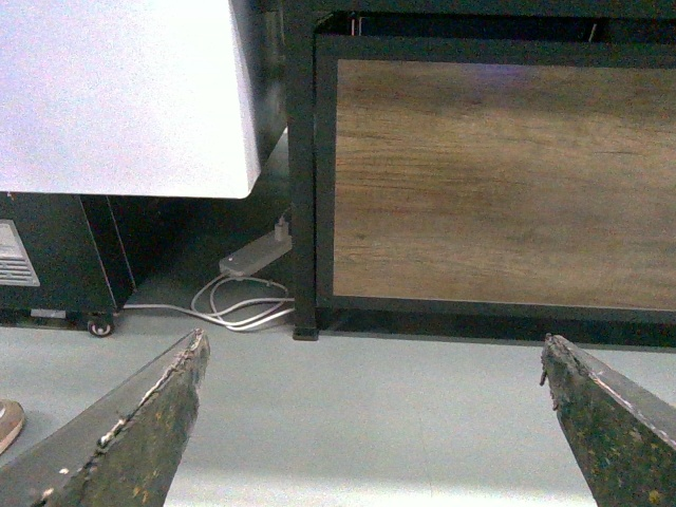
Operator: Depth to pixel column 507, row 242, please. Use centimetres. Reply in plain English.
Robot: The distance between the lens and pixel column 507, row 242 is 68.6 centimetres.
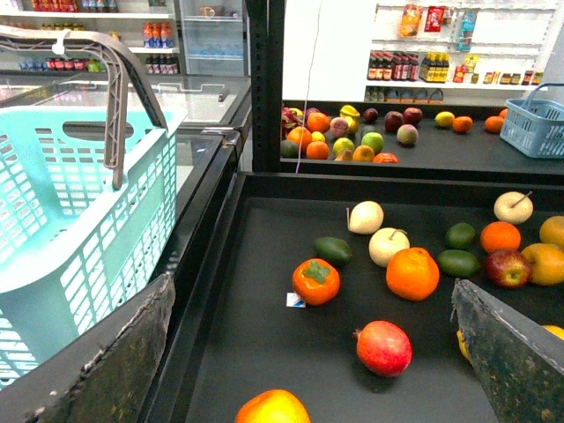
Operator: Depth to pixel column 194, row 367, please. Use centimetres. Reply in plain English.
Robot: The distance between the lens and pixel column 194, row 367 is 50.5 centimetres.
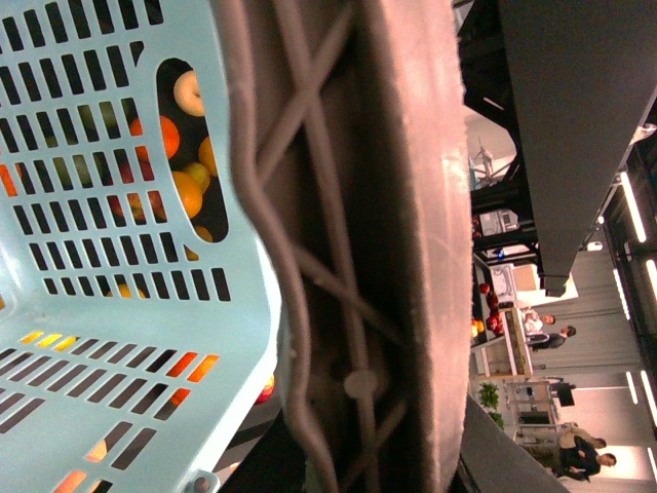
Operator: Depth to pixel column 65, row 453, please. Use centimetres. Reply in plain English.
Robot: The distance between the lens and pixel column 65, row 453 is 20.3 centimetres.
